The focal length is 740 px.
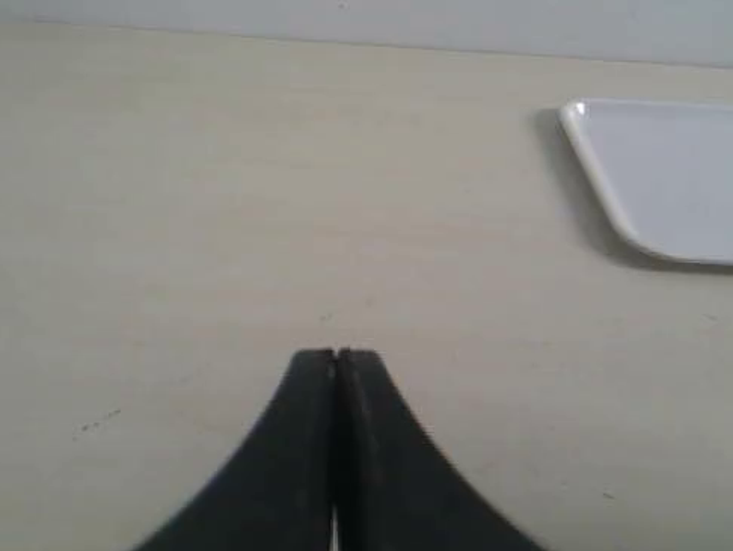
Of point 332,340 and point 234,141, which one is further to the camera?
point 234,141

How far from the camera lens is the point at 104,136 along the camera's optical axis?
0.53 meters

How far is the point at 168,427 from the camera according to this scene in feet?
1.12

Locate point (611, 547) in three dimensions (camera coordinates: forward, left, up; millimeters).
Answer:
(316, -98, -108)

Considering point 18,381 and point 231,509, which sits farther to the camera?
point 18,381

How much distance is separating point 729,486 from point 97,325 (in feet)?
1.01

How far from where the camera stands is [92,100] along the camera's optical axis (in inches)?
22.40

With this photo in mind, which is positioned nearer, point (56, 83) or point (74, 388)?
point (74, 388)

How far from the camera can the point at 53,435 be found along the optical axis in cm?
33.5

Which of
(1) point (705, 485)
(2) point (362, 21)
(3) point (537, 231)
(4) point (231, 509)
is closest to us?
(4) point (231, 509)

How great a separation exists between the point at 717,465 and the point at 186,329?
0.26 metres

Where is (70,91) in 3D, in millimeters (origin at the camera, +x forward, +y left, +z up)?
(577, 237, 147)

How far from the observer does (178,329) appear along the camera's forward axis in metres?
0.39

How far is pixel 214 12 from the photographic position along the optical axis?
2.181ft

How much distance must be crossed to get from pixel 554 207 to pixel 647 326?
112 mm

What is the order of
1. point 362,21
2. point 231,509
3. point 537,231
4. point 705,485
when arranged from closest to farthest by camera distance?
point 231,509 → point 705,485 → point 537,231 → point 362,21

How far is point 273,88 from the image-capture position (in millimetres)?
603

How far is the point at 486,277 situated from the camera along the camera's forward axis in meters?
0.44

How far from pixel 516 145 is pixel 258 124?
0.20m

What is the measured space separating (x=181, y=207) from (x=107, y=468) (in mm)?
192

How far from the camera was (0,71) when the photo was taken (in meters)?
0.59

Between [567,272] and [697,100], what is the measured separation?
0.921 feet

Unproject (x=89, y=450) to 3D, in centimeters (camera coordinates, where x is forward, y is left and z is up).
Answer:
(33.0, 12.1, -7.6)
